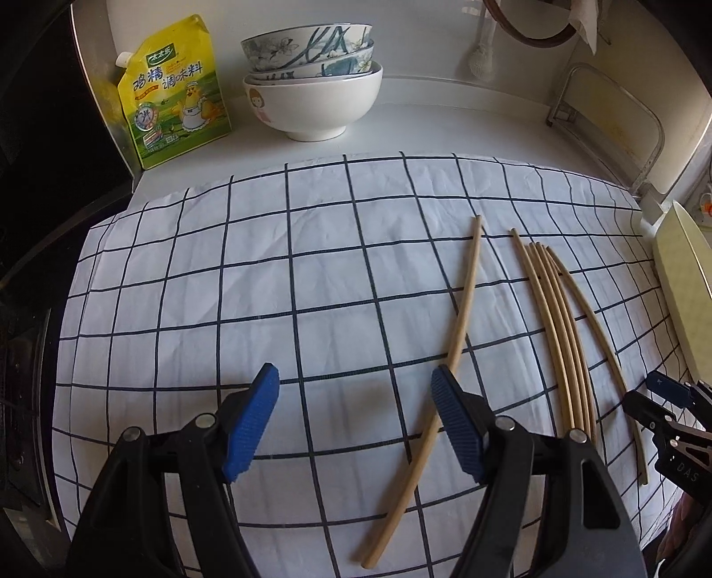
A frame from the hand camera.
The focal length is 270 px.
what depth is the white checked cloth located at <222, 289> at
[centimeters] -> ~15.7 cm
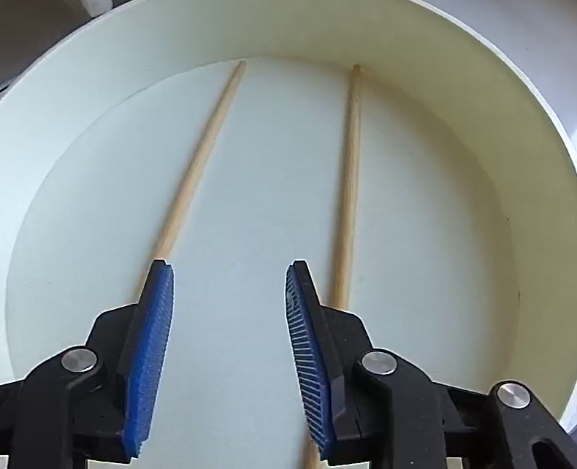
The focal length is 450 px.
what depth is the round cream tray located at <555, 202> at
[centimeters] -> ~16.8 cm
